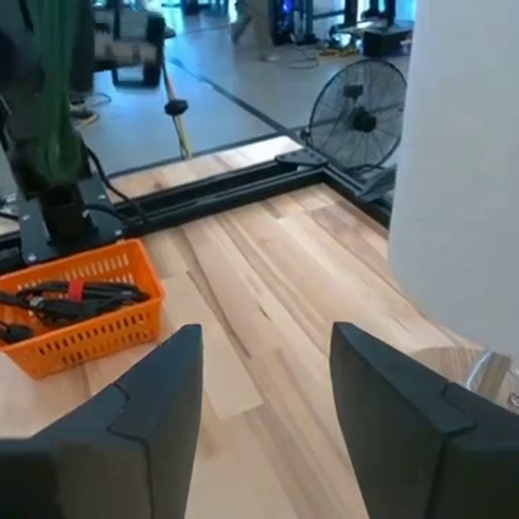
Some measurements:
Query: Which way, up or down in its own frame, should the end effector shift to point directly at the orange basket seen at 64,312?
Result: Down.
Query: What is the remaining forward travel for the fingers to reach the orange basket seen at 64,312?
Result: Roughly 30.4 centimetres.
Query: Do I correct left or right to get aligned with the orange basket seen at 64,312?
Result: Left.
